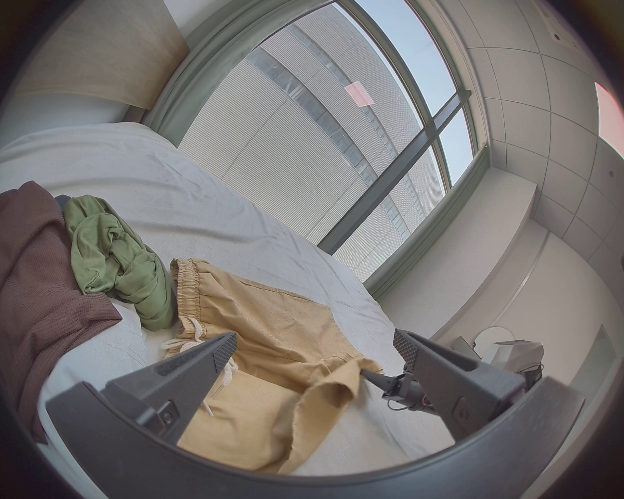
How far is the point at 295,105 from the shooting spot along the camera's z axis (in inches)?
31.97

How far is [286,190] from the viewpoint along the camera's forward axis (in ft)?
3.705

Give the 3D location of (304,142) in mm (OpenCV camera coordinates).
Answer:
(-56, -694, 970)

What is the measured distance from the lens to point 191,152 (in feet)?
2.519

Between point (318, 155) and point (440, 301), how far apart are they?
1964mm

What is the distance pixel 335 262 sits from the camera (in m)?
1.330

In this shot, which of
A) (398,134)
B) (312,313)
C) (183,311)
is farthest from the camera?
(398,134)

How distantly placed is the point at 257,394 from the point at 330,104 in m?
1.303

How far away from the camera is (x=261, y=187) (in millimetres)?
1061

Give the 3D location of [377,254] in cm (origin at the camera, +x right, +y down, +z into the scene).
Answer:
(70.0, 4.1, 174.9)

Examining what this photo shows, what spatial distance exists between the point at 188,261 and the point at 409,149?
1480 mm

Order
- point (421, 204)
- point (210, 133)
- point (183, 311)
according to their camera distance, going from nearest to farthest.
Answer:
point (183, 311) < point (210, 133) < point (421, 204)

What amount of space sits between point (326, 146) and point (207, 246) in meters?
1.022

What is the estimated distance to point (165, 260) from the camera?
0.225 m

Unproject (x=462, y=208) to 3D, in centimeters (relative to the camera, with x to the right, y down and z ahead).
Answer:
(189.8, -53.5, 164.5)

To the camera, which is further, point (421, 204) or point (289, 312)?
point (421, 204)

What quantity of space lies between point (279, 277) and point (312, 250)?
0.622 meters

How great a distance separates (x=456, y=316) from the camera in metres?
1.532

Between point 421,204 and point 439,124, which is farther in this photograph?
point 421,204

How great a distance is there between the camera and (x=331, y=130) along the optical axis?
0.960 meters

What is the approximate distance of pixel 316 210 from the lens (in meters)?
1.306

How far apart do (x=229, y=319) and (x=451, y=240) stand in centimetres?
233.2
